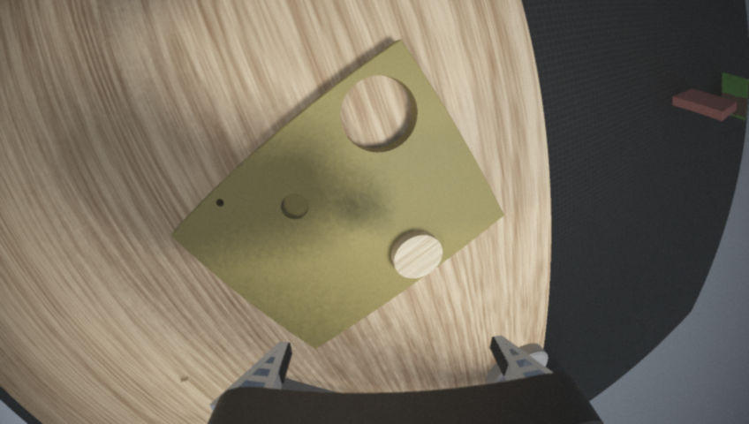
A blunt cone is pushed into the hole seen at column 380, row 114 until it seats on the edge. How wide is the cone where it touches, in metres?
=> 0.048 m.
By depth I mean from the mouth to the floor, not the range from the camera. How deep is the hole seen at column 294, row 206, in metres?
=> 0.004 m.
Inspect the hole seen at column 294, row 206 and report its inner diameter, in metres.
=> 0.018 m.
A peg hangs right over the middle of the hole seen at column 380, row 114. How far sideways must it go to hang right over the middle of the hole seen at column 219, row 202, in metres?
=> 0.115 m.
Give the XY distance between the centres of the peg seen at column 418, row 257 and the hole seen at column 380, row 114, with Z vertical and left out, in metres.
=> 0.104 m.
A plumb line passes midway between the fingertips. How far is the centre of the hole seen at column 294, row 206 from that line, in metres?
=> 0.053 m.
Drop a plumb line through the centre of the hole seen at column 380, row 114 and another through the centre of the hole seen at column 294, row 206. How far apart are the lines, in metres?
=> 0.079 m.
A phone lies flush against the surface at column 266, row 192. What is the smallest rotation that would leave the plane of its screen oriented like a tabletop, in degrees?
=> 0 degrees.
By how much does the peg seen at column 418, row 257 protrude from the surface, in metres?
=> 0.008 m.
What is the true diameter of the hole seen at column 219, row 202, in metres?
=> 0.005 m.
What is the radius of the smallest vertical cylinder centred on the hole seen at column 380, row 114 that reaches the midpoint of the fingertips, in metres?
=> 0.091 m.
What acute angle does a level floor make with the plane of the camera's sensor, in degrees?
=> 28 degrees.
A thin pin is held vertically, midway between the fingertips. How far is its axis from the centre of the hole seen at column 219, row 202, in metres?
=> 0.098 m.
